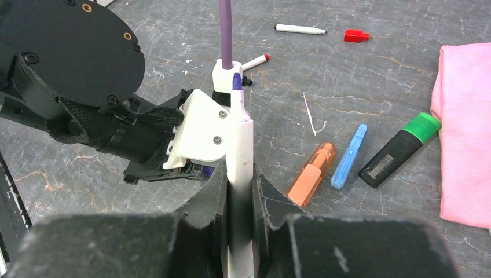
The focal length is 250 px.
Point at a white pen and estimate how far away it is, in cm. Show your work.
Location: (280, 27)
Opposite edges: (274, 27), (326, 32)
Apparent size = √((326 - 274)² + (32 - 27)²) = 52 px
Real size ≈ 8.3 cm
Distance from the camera = focal length · real size / apparent size = 250 · 8.3 / 52 = 39.9 cm
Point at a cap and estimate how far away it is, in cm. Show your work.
Location: (423, 127)
Opposite edges: (414, 118), (431, 136)
Apparent size = √((431 - 414)² + (136 - 118)²) = 25 px
Real size ≈ 2.6 cm
Distance from the camera = focal length · real size / apparent size = 250 · 2.6 / 25 = 26.0 cm
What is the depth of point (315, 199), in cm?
29.0
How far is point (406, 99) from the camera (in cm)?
31.2
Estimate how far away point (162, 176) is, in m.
0.235
